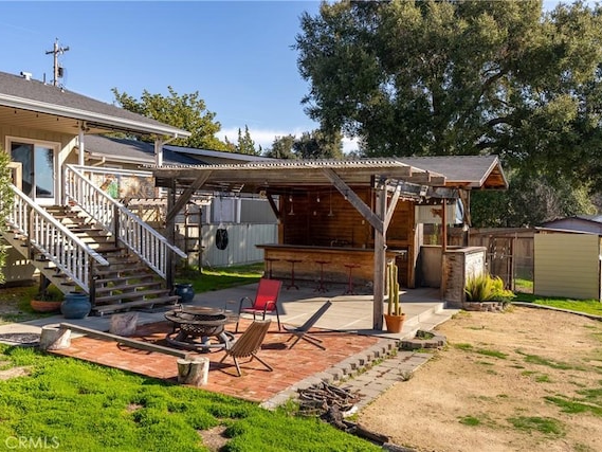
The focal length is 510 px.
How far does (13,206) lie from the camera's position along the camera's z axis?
970 centimetres

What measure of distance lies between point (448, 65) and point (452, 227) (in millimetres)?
10018

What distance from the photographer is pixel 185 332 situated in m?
7.08

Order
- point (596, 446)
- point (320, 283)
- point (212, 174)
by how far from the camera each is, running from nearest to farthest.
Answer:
point (596, 446)
point (212, 174)
point (320, 283)

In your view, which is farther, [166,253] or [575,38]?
[575,38]

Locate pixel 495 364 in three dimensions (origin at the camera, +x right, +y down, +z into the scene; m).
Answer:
(2.82, 2.01, 7.45)

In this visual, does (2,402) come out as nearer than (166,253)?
Yes

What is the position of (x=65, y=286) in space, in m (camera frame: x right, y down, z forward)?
(-4.35, 1.11, 9.38)

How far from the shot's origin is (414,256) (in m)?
14.0

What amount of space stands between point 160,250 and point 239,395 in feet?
21.5

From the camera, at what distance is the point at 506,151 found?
23299 mm

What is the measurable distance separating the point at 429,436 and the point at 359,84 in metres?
19.3

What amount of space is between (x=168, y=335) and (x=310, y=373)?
2402mm

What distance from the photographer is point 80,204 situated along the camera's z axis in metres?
11.7

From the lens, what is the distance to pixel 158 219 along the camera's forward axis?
1498 cm

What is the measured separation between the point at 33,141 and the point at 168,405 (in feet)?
33.5

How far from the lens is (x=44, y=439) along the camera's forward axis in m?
4.11

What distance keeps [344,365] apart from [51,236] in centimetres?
655

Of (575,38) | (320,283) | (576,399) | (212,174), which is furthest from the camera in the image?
(575,38)

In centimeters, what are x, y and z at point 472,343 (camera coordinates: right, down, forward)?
(289, 198, 869)

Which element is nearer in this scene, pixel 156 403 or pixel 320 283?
pixel 156 403

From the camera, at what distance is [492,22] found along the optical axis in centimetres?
2076

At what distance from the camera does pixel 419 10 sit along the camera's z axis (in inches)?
899
